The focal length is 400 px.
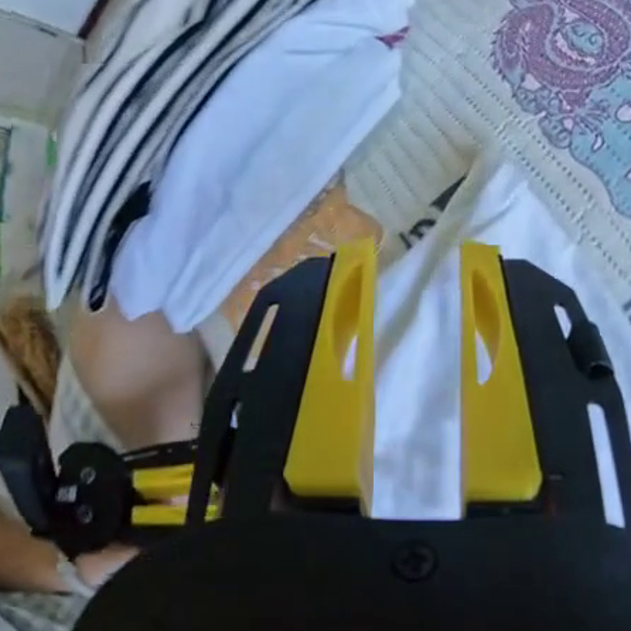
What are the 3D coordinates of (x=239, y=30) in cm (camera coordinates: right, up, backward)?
(-4.5, 13.7, -16.6)

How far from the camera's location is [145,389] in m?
0.36

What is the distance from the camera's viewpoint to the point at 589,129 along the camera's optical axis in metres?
0.15

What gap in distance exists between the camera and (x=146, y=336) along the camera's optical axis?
1.198 ft

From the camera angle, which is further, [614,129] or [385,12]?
[385,12]

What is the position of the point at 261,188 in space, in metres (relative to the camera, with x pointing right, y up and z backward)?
(-0.036, 0.077, -0.240)

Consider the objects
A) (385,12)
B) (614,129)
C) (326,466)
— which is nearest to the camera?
(326,466)

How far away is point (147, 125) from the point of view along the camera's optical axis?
0.18 m

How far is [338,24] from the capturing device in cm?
18.1

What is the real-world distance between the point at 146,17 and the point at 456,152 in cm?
18.8

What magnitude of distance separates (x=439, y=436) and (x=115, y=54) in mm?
278

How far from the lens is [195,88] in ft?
0.58

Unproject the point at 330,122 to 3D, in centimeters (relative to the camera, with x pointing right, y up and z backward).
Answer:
(0.5, 11.3, -21.8)

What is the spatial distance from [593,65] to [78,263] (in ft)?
1.07

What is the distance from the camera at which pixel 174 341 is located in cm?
37.6

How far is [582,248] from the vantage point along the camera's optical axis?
16.0 centimetres

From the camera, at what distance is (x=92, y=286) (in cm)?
25.2

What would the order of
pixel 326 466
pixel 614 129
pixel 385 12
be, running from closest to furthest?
pixel 326 466
pixel 614 129
pixel 385 12

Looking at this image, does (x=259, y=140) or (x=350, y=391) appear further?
(x=259, y=140)

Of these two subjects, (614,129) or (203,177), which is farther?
(203,177)

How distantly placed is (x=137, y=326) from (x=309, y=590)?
355mm

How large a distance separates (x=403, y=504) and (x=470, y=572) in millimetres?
206

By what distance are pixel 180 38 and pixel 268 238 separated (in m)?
0.13
